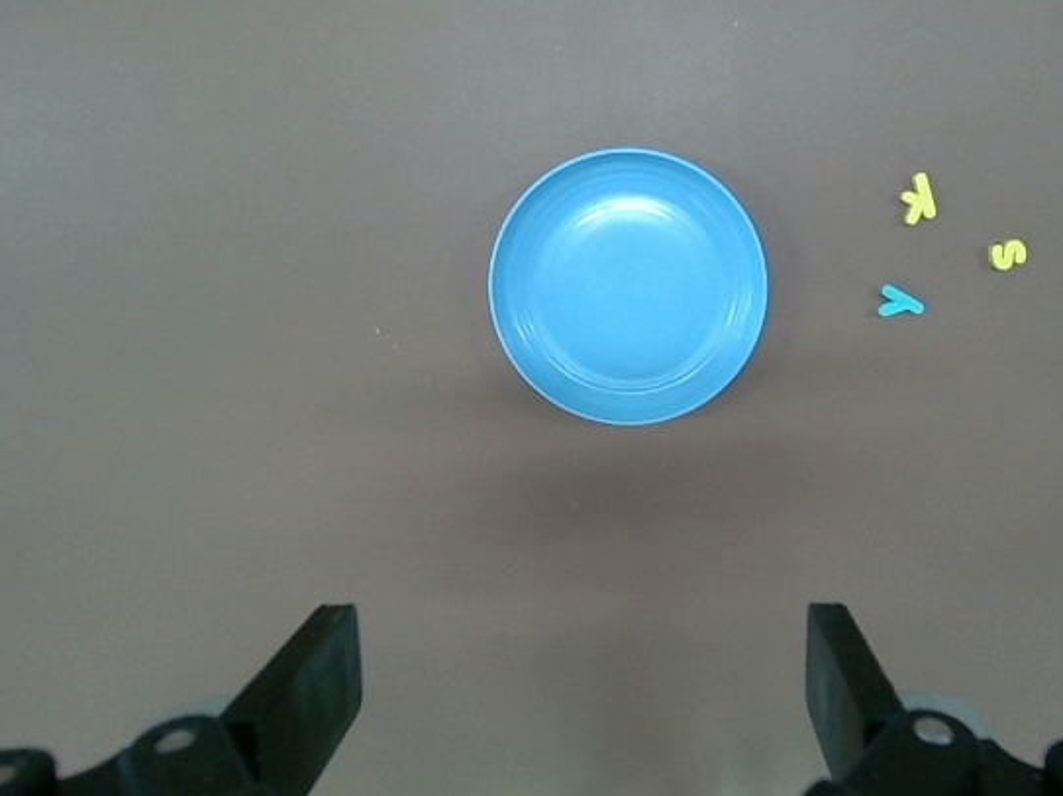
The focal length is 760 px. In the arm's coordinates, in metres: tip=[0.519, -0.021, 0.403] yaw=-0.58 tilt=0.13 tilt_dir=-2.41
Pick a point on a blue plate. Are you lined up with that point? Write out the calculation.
Blue plate: at (628, 287)
Where the gripper would land: (636, 304)
Gap right in the image ≈ -0.005 m
Gap up in the image ≈ 0.012 m
Image right, in the arm's axes = (cos(yaw), sin(yaw)) = (cos(-0.58), sin(-0.58)) = (0.836, -0.548)
Image up, in the arm's axes = (-sin(yaw), cos(yaw)) = (0.548, 0.836)
Move = gap right × image right + gap up × image up = -0.005 × (0.836, -0.548) + 0.012 × (0.548, 0.836) = (0.002, 0.013) m
Goal = tip + move = (0.519, -0.021) + (0.002, 0.013) = (0.521, -0.008) m
Length of the move = √(0.002² + 0.013²) = 0.013 m
Lined up (within 0.02 m)? 0.013 < 0.02, so yes
